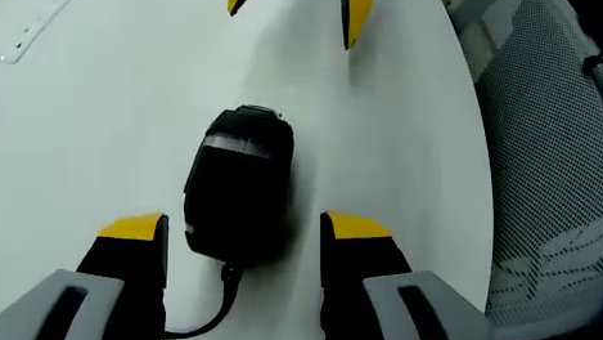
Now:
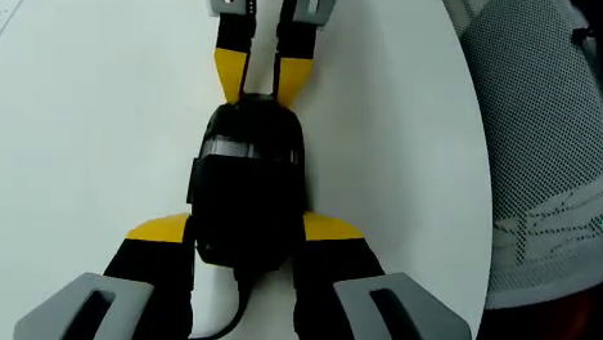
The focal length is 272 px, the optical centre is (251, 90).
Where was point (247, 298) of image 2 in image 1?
[233, 297]
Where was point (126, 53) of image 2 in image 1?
[155, 60]
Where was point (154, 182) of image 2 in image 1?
[163, 176]
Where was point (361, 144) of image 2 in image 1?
[367, 163]
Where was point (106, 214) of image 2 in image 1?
[112, 199]
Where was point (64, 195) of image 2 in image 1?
[77, 177]
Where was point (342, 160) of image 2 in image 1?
[347, 176]
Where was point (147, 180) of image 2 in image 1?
[156, 174]
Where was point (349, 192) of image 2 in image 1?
[350, 208]
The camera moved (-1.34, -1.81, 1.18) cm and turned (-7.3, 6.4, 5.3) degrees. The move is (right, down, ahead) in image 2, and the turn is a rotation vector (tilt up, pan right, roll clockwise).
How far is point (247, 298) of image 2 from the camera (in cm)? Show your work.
Same point in image 1: (233, 297)
Lens distortion: too large to triangulate
Depth by eye ≈ 13.4 cm
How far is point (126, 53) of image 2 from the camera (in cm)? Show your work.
Same point in image 1: (155, 60)
Lens distortion: too large to triangulate
Depth by eye ≈ 22.9 cm
